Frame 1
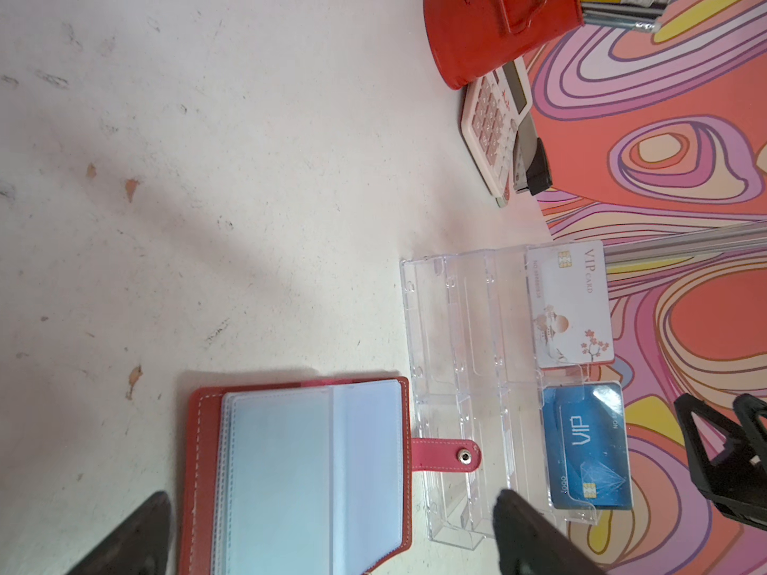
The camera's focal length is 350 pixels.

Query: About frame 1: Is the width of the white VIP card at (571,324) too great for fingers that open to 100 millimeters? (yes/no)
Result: no
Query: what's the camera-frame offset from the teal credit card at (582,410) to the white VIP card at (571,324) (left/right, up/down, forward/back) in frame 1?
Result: left by 7 millimeters / up by 63 millimeters / forward by 2 millimeters
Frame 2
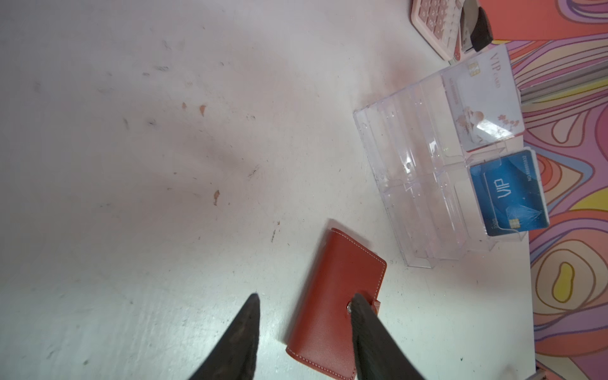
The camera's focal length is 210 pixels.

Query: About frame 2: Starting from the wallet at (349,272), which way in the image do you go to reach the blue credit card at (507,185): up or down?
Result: up
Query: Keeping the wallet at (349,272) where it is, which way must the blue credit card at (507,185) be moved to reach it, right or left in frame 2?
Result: left
